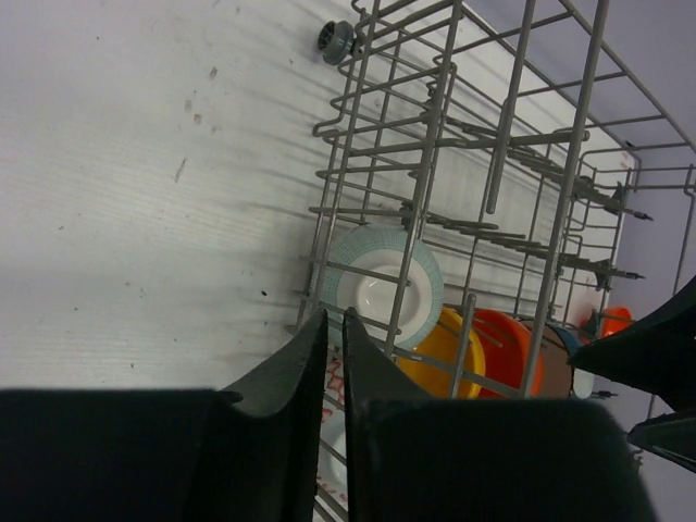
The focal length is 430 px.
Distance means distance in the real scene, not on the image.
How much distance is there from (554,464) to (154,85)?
339 mm

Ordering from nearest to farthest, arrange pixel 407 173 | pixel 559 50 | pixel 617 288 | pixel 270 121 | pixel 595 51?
pixel 595 51, pixel 270 121, pixel 407 173, pixel 559 50, pixel 617 288

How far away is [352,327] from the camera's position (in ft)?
0.429

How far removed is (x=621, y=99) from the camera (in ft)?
2.038

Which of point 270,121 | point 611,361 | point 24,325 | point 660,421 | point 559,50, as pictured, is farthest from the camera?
point 559,50

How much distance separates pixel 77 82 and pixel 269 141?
13.7 centimetres

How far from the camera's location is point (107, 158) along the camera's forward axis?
0.937ft

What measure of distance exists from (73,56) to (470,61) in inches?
15.66

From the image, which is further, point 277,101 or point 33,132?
point 277,101

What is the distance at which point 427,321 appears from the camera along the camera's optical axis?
0.322m

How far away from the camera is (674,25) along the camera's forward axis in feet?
1.506

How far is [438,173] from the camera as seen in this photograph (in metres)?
0.480

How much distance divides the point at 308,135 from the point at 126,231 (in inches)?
6.69

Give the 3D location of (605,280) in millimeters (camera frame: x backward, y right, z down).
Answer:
(-761, 453, 28)

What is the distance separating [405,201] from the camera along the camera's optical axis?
435mm

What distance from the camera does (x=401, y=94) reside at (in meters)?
0.434

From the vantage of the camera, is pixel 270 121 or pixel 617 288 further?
pixel 617 288

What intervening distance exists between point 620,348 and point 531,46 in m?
0.414

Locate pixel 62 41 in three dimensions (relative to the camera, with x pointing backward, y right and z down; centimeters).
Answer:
(-26.5, -18.5, -14.0)

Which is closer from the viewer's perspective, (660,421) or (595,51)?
(595,51)

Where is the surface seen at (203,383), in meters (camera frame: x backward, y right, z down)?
(-0.344, -0.123, 0.097)

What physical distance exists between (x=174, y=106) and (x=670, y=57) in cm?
56.7

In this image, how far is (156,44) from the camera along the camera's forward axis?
29.6 cm
